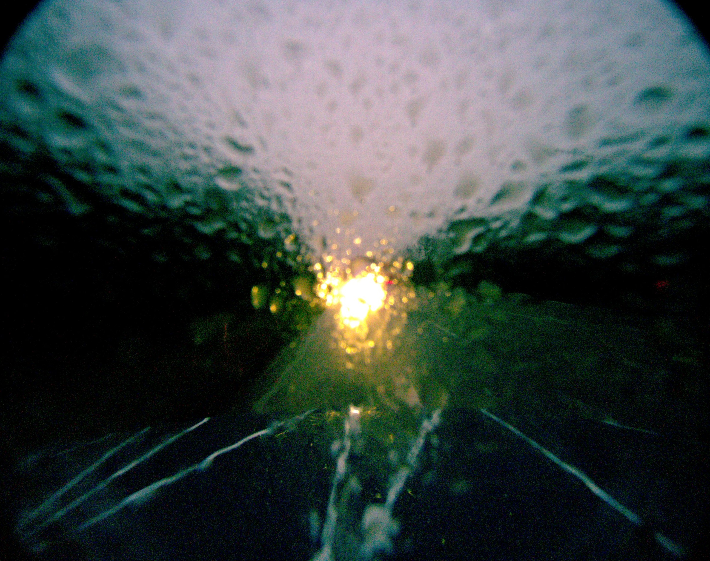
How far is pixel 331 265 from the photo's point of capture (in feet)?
10.7

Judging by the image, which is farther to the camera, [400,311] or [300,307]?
[300,307]

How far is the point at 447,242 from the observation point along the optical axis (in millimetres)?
60241

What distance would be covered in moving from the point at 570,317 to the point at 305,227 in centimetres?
5236

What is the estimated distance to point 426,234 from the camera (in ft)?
253

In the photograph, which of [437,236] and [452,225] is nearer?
[452,225]

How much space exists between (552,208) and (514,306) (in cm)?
2368

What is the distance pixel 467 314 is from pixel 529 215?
23.1 meters

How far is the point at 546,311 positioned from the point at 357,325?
8.29m

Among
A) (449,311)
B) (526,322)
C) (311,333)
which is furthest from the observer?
(449,311)

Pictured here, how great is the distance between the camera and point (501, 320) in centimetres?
923

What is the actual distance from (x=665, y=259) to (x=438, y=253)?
6092cm

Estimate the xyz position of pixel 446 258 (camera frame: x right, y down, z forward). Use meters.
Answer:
(23.00, -6.25, 63.80)

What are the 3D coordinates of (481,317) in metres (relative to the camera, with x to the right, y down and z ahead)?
(4.94, 1.35, 9.86)

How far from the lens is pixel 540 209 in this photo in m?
26.4

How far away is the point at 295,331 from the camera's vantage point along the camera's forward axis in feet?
27.4

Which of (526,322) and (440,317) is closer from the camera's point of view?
(526,322)

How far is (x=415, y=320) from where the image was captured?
9.75m

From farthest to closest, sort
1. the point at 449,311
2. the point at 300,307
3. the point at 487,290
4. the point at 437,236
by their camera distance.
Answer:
1. the point at 437,236
2. the point at 487,290
3. the point at 300,307
4. the point at 449,311

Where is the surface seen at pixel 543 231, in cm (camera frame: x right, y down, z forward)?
(2132, -595, 2835)

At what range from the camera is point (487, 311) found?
11.3 meters

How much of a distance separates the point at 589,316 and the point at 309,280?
29618 mm

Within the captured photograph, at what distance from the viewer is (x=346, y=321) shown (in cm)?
989
